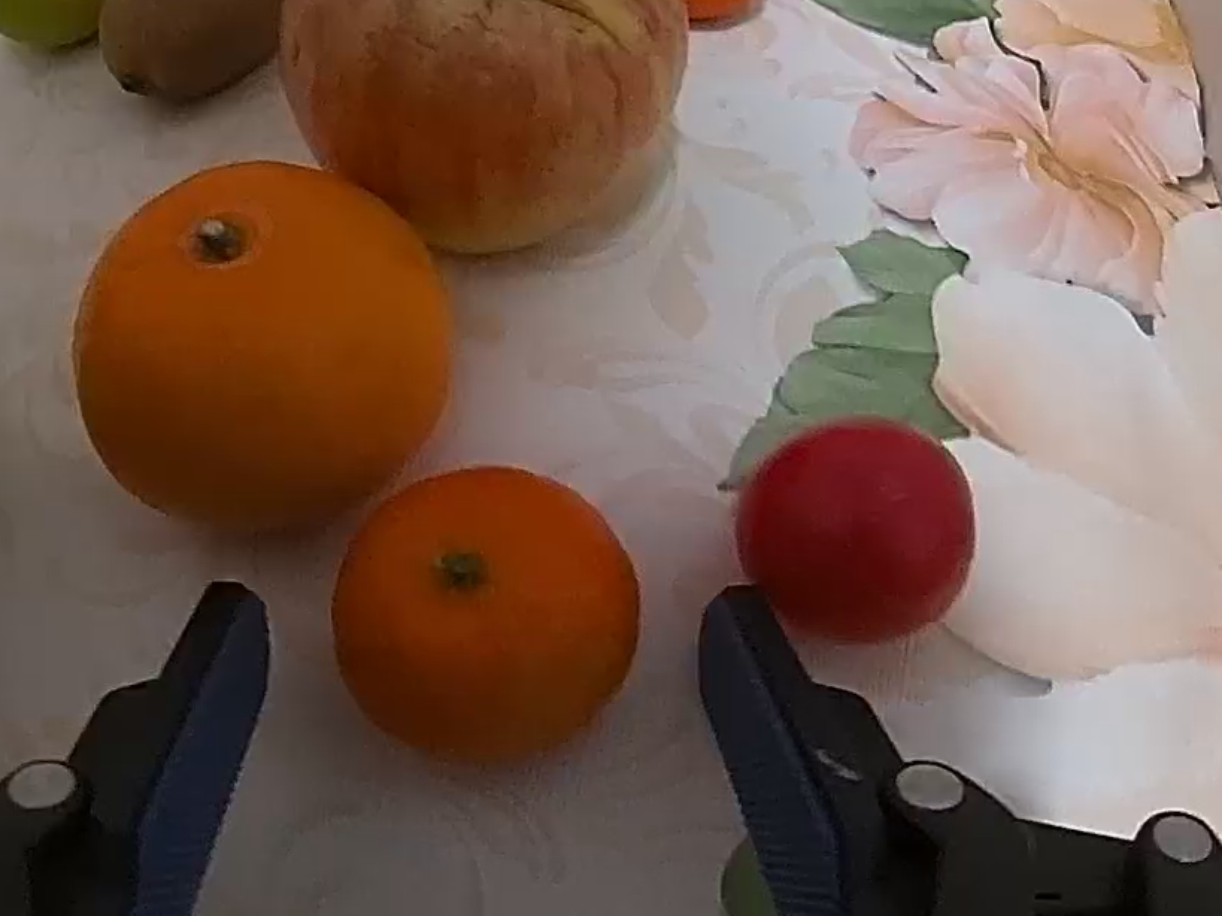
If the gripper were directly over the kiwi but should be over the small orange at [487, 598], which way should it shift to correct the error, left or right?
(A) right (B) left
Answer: A
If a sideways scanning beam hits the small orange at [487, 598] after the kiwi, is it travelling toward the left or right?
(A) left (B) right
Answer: B
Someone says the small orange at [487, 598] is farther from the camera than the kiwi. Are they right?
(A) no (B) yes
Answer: A
